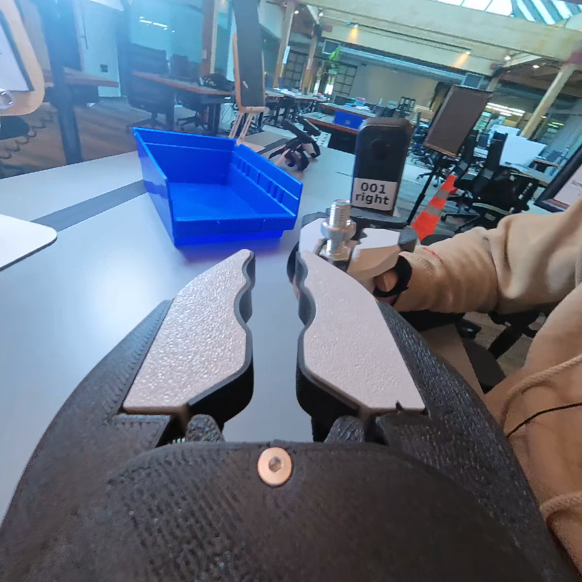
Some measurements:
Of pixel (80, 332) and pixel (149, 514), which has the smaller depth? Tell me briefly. Closer: pixel (149, 514)
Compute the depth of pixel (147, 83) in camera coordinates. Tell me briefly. Roughly 2961 mm from the viewpoint.
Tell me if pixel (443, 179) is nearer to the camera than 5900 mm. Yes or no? Yes.
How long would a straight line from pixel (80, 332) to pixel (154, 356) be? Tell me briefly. ~246 mm
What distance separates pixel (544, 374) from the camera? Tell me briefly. Looks like 263 mm.
